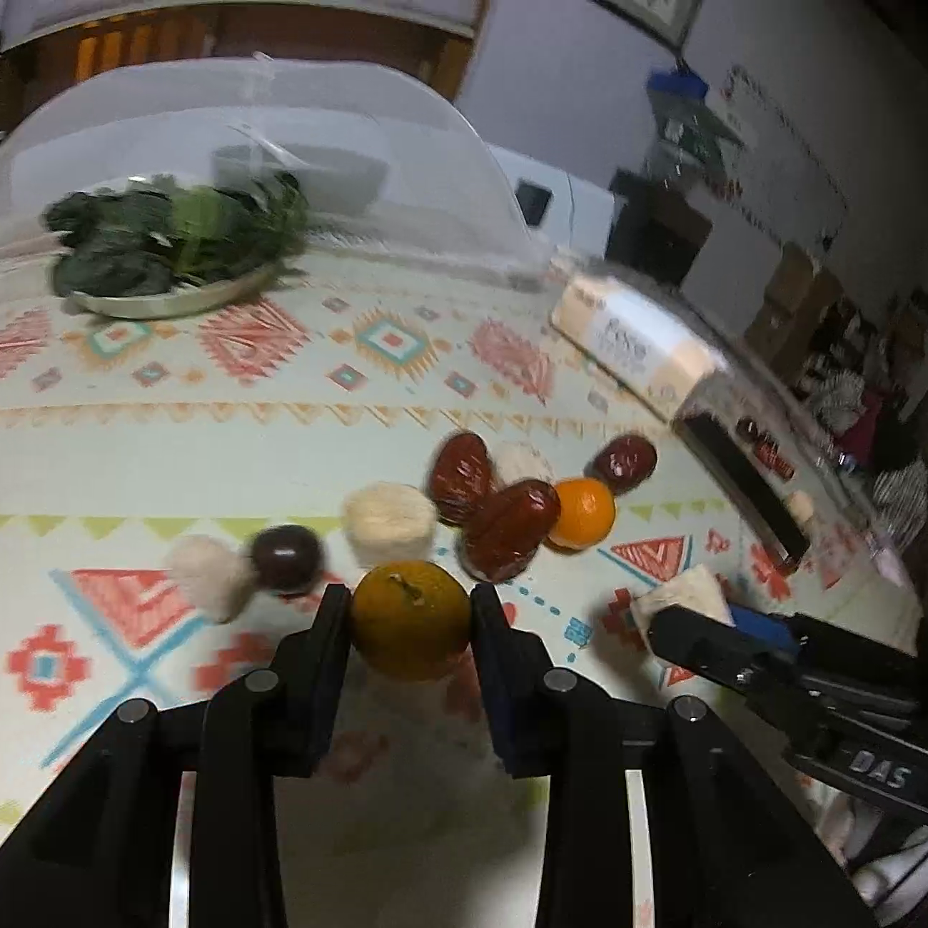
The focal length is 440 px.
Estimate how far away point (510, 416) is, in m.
0.259
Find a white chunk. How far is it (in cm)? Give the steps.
Pixel: (390, 520)
Opposite edges: (344, 529), (436, 515)
Span in the image = √((436 − 344)² + (529 − 515)²) = 93 px
True span ≈ 3.4 cm
Distance from the camera = focal length × true span / span in the image = 440 × 3.4 / 93 = 16.1 cm
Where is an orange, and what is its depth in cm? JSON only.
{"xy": [584, 523], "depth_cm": 17.7}
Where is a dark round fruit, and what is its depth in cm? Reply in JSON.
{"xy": [288, 555], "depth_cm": 13.8}
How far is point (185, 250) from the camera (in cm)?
23.4
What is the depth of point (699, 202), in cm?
132.2
